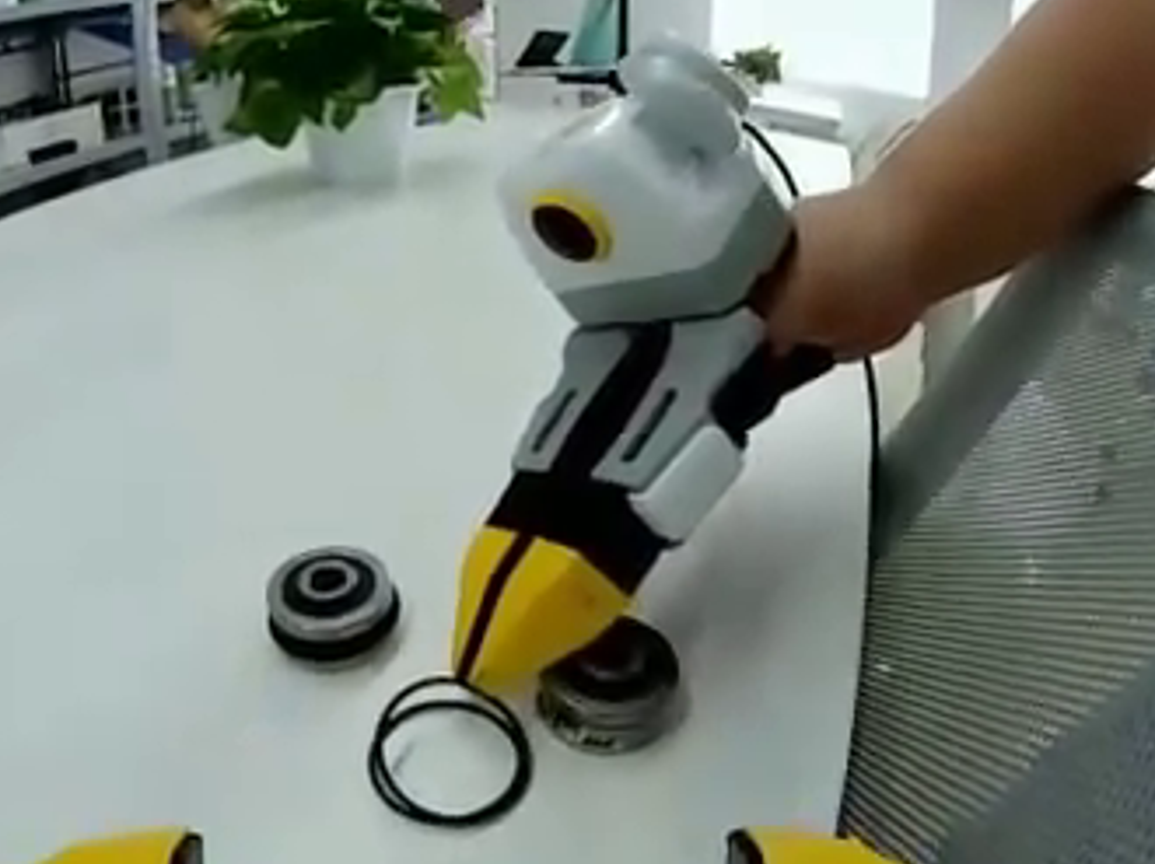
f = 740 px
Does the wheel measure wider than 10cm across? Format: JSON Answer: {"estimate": false}
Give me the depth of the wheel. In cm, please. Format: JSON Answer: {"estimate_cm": 22.6}
